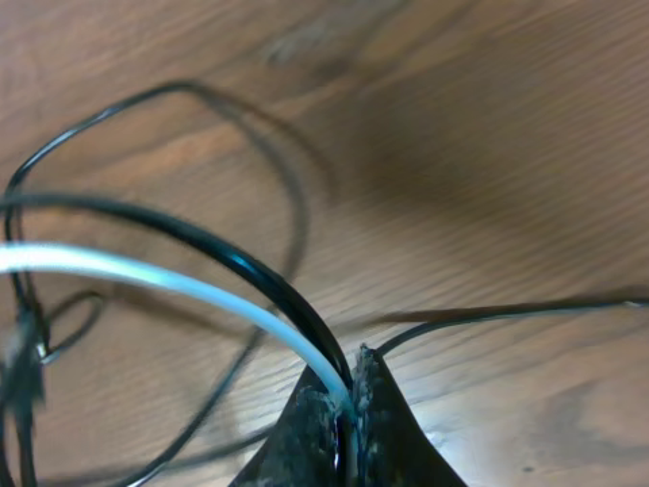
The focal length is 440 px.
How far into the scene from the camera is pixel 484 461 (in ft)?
0.71

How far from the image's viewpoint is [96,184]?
0.833ft

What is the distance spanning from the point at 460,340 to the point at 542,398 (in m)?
0.05

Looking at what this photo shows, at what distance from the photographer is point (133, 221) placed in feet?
0.82

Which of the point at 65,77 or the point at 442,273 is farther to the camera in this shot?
the point at 65,77

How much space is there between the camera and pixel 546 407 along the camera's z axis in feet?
0.70

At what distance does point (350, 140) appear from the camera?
235 mm

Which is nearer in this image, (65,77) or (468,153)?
(468,153)

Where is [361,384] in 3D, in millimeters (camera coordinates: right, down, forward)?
(7, 26, 80)

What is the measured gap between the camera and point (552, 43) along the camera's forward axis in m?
0.22

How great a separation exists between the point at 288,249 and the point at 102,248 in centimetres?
10.8

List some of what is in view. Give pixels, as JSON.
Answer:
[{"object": "white cable", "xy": [139, 272]}, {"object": "black cable", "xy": [199, 236]}]

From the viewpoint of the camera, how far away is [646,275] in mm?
210

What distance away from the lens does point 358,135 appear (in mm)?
235

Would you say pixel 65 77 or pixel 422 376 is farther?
pixel 65 77

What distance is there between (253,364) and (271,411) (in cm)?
2.6

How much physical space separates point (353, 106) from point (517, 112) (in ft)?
0.28

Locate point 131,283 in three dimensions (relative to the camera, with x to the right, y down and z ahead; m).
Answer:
(-0.108, 0.022, 0.248)
